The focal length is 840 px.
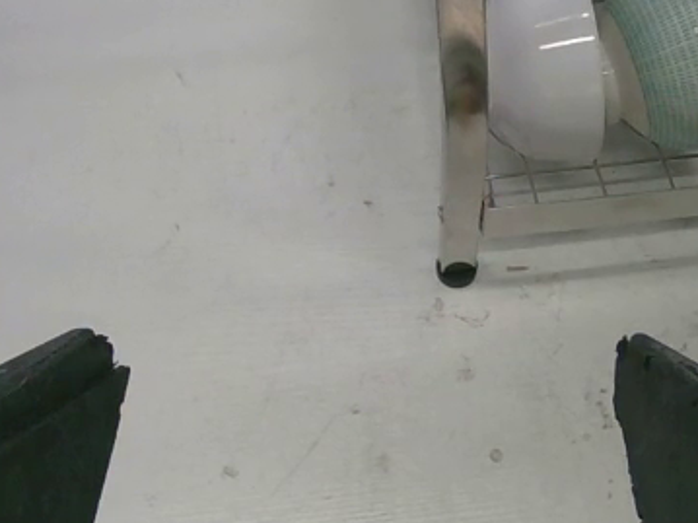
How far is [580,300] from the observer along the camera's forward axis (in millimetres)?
467

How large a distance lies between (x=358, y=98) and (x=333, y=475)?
0.245 m

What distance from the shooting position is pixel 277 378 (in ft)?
1.503

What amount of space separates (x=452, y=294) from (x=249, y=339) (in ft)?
0.379

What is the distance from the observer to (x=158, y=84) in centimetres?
56.2

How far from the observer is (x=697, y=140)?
420mm

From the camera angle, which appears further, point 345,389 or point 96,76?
point 96,76

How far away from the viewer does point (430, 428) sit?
1.439 feet

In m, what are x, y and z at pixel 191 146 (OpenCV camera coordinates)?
(-0.098, -0.072, 0.536)

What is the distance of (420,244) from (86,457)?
368 mm

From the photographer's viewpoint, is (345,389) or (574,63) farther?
(345,389)

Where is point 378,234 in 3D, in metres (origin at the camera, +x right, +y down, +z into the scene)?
(0.018, -0.016, 0.497)

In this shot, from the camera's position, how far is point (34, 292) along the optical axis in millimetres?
494

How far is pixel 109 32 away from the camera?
1.928 ft

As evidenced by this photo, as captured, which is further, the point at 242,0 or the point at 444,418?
the point at 242,0

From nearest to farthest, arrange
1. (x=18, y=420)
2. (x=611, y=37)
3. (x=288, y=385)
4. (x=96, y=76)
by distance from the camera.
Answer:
(x=18, y=420) → (x=611, y=37) → (x=288, y=385) → (x=96, y=76)

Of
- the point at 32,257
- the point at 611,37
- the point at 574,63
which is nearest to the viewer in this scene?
the point at 574,63

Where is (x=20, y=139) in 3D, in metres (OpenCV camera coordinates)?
(-0.210, -0.079, 0.548)

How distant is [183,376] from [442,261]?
0.506 ft

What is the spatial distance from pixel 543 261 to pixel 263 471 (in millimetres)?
195

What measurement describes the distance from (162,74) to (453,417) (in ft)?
0.988

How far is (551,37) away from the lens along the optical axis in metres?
0.392

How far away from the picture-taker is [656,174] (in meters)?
0.502
